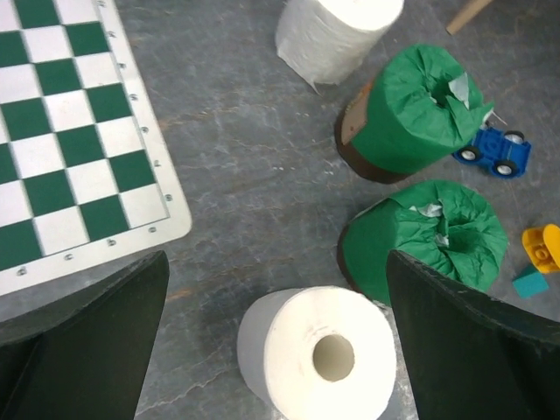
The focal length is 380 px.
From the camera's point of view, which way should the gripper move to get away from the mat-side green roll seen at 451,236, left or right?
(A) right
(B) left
(B) left

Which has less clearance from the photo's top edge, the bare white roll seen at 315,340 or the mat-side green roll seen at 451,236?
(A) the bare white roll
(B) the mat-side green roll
(B) the mat-side green roll

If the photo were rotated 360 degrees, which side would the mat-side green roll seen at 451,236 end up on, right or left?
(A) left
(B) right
(B) right

